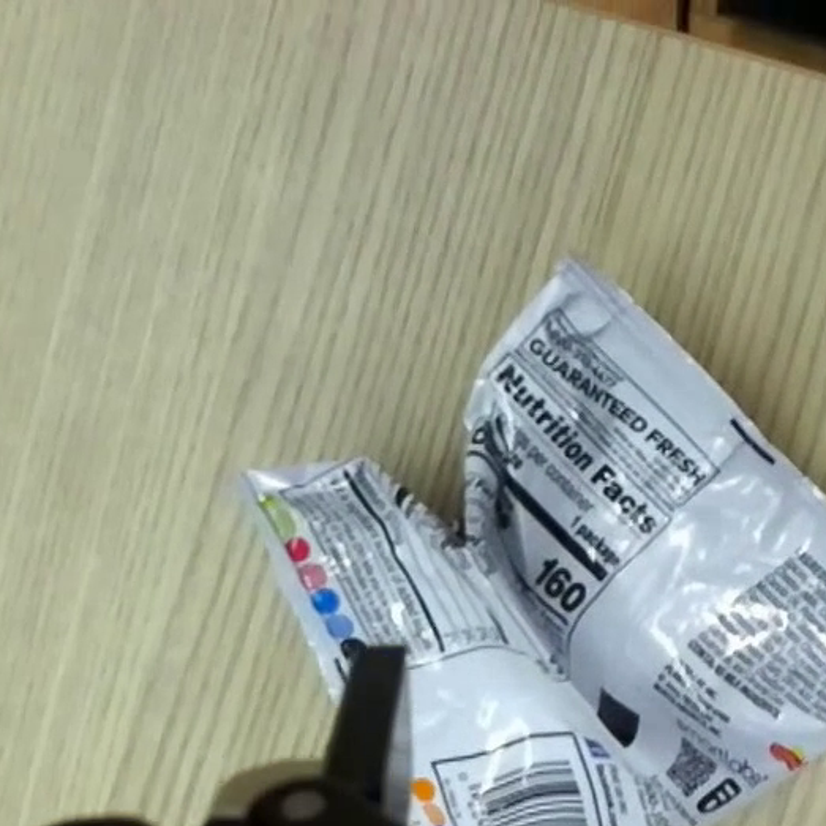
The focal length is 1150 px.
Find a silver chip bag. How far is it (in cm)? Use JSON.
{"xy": [664, 626], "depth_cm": 24.0}
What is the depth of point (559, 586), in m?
0.234
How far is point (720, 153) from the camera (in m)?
0.249
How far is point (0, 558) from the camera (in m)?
0.280
